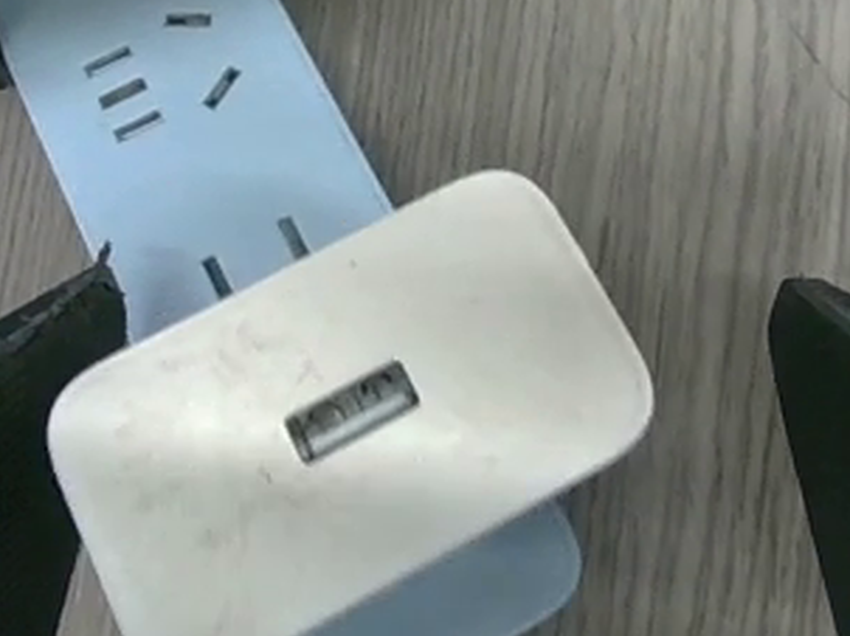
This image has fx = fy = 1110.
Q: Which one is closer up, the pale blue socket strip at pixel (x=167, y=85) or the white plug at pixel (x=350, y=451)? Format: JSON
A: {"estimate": "white plug"}
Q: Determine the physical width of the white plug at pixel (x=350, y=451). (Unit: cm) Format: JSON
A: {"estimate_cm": 2.8}
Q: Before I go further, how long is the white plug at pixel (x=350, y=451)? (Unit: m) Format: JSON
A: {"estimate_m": 0.049}
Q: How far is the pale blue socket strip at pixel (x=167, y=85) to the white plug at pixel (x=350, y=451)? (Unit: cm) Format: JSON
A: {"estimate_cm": 9.5}
